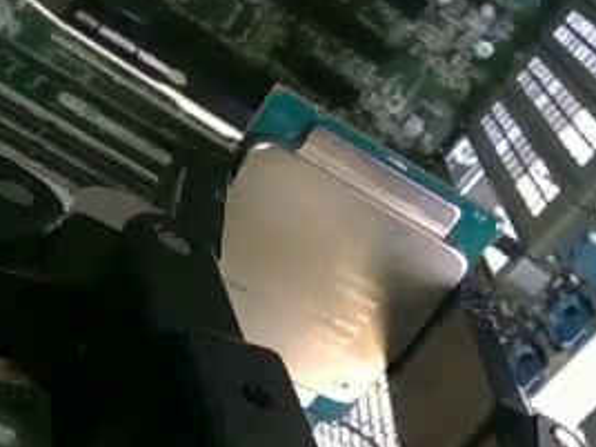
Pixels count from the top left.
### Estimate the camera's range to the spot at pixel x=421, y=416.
Approx. 14.1cm

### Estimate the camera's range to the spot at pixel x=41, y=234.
Approx. 10.5cm

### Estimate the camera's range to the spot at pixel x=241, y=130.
Approx. 27.9cm

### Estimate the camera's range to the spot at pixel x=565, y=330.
Approx. 25.5cm

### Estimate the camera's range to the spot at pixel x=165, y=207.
Approx. 13.0cm

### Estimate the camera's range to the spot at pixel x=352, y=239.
Approx. 14.4cm

